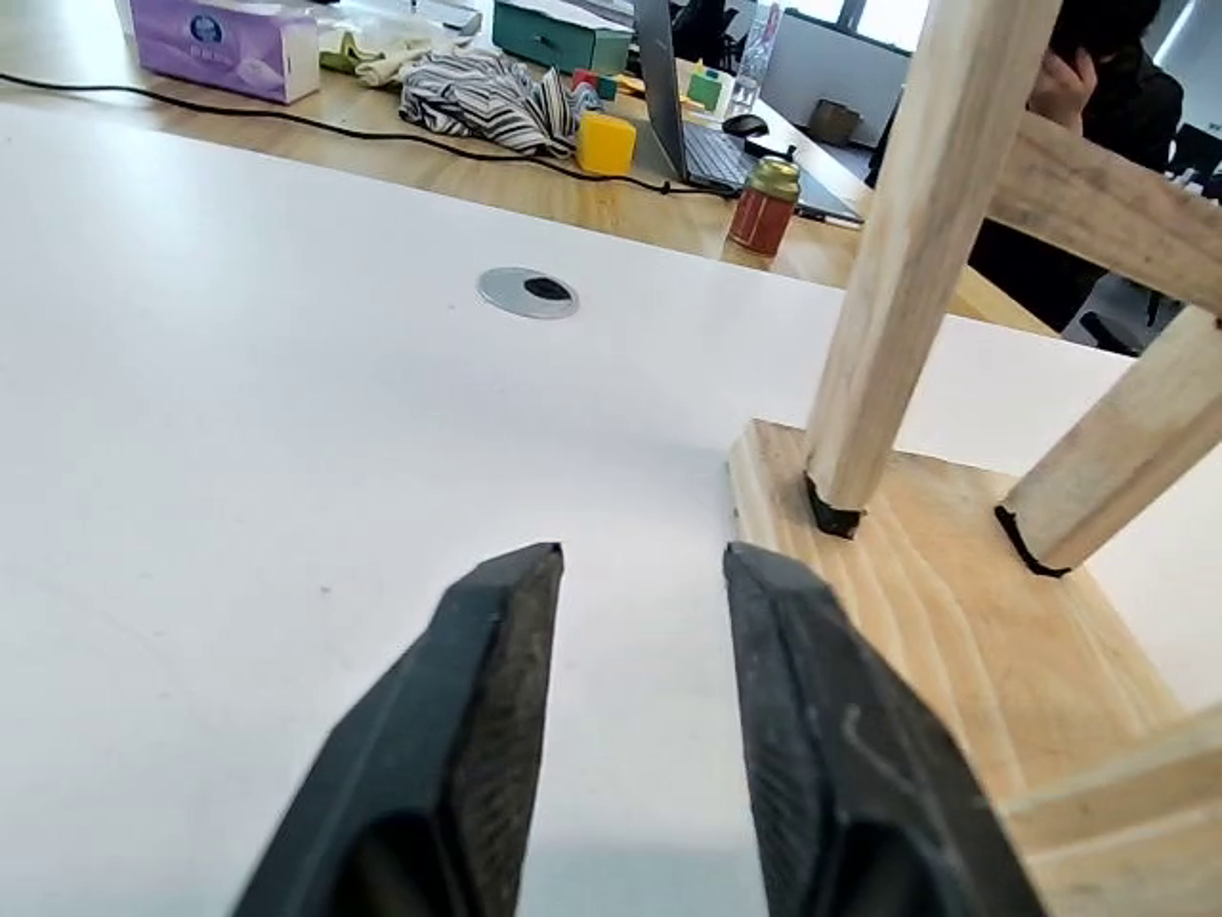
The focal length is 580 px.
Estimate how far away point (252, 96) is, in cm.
52.7
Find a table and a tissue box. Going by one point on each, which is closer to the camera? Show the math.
Table: pixel (640, 558), depth ≈ 21.3 cm
Tissue box: pixel (226, 44), depth ≈ 50.7 cm
Depths: 21.3 < 50.7
Closer: table
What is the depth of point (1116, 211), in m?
0.161
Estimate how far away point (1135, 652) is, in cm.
21.4
